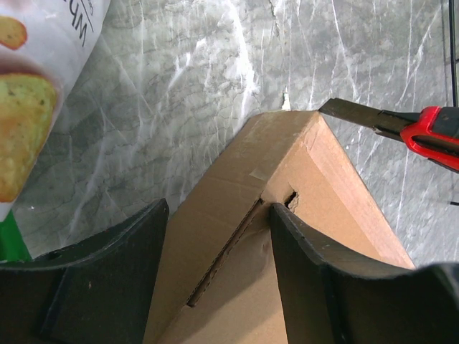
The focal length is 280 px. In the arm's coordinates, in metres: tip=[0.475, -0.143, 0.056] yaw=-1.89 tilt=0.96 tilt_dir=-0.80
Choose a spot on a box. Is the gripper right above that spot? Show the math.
Box: pixel (285, 158)
Where the gripper would land: (217, 207)
Gap right in the picture ≈ 0.027 m
Gap up in the picture ≈ 0.027 m
Picture right, in the arm's axes = (cos(yaw), sin(yaw)) = (cos(-1.89), sin(-1.89)) = (-0.314, -0.949)
Picture up, in the arm's axes = (-sin(yaw), cos(yaw)) = (0.949, -0.314)
Move = gap right × picture right + gap up × picture up = 0.027 × (-0.314, -0.949) + 0.027 × (0.949, -0.314) = (0.017, -0.034) m
New position = tip + move = (0.475, -0.143) + (0.017, -0.034) = (0.492, -0.177) m
Distance to move = √(0.017² + (-0.034)²) = 0.038 m
Lined up (within 0.02 m)? 0.038 ≥ 0.02, so no
